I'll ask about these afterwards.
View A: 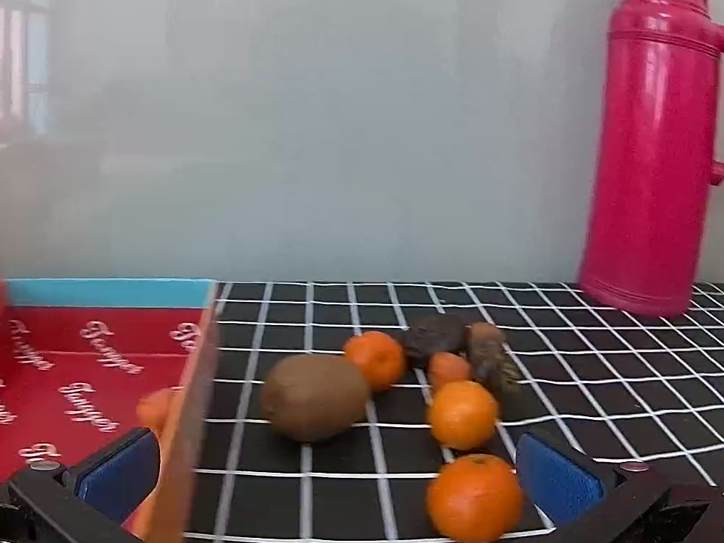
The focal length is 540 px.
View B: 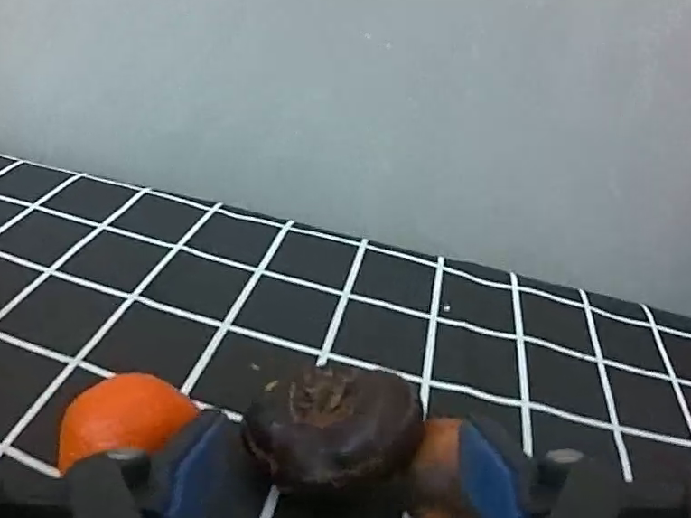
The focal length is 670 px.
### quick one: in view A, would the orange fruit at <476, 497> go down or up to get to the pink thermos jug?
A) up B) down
A

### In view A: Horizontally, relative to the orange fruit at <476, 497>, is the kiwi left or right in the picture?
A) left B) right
A

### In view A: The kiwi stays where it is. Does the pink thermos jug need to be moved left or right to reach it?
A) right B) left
B

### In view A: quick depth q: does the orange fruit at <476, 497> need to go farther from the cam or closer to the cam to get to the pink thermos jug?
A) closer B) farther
B

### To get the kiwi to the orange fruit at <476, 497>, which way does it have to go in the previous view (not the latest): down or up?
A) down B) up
A

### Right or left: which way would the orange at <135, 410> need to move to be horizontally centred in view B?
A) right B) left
A

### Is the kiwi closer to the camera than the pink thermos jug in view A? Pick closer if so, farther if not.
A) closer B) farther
A

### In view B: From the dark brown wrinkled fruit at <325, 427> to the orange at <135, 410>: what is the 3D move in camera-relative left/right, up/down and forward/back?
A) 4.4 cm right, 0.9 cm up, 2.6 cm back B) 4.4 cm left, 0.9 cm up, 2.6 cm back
B

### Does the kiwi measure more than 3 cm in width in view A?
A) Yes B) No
A

